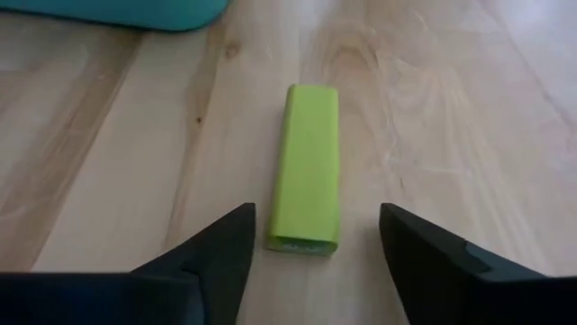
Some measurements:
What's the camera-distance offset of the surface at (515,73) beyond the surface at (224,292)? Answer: Roughly 3.9 inches farther from the camera.
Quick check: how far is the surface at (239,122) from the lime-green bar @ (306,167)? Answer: It comes to 1.8 inches.
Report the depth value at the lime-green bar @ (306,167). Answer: The depth is 4.4 inches.
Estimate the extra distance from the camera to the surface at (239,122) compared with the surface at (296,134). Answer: 0.8 inches farther.
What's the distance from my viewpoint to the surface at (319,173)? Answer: I'd say 4.4 inches.
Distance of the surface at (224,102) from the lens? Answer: That's 5.8 inches.
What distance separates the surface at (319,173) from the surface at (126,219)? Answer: My estimate is 3.0 inches.
